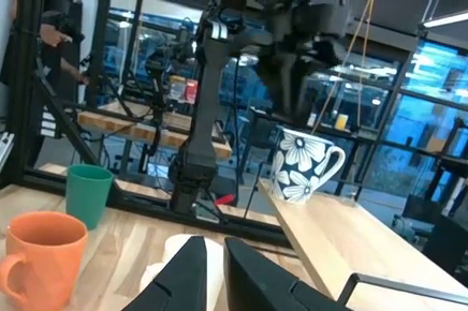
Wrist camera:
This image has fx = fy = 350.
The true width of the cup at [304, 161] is 97mm.
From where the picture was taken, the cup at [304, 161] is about 532mm away.
